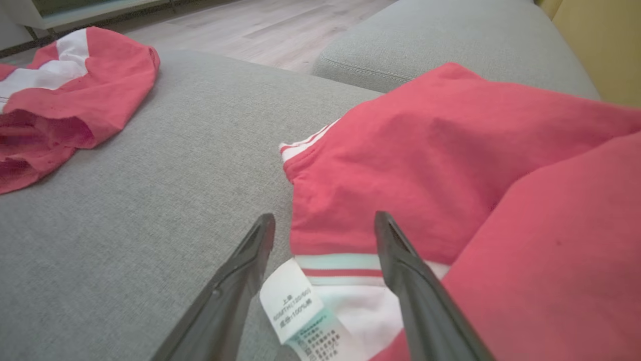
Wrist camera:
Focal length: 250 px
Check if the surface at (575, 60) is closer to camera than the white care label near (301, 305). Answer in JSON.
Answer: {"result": false}
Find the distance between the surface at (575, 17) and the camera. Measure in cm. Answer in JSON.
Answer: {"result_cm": 73.8}
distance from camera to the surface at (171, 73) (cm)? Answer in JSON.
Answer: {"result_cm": 32.1}
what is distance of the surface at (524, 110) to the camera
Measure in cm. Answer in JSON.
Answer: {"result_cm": 12.4}
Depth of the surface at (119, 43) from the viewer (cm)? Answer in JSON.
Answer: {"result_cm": 28.6}
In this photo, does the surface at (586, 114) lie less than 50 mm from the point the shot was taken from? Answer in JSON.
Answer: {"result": false}
